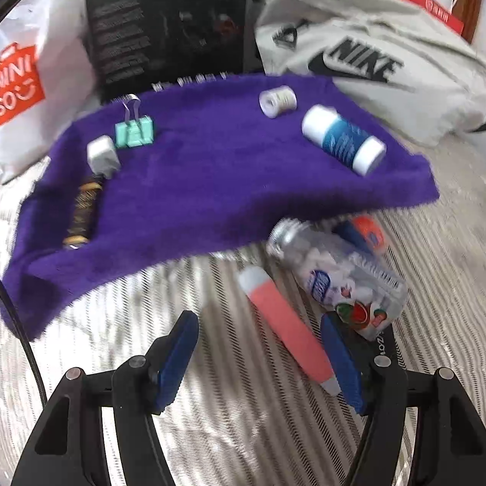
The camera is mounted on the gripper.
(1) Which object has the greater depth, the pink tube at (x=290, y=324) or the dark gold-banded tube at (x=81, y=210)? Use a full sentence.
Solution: Seen from the camera, of the pink tube at (x=290, y=324) and the dark gold-banded tube at (x=81, y=210) the further one is the dark gold-banded tube.
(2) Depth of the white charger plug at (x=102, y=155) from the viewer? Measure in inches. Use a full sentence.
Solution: The white charger plug at (x=102, y=155) appears at a camera distance of 6.3 inches.
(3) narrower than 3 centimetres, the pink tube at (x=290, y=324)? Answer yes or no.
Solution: yes
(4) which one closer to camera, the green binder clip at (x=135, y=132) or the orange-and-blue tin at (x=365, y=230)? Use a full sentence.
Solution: Out of the green binder clip at (x=135, y=132) and the orange-and-blue tin at (x=365, y=230), closest to the camera is the orange-and-blue tin.
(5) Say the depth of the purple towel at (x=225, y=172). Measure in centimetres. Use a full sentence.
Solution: Looking through the camera, the purple towel at (x=225, y=172) is about 18.2 centimetres away.
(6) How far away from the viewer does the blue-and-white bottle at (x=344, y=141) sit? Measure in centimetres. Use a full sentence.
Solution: In this image, the depth of the blue-and-white bottle at (x=344, y=141) is roughly 17.5 centimetres.
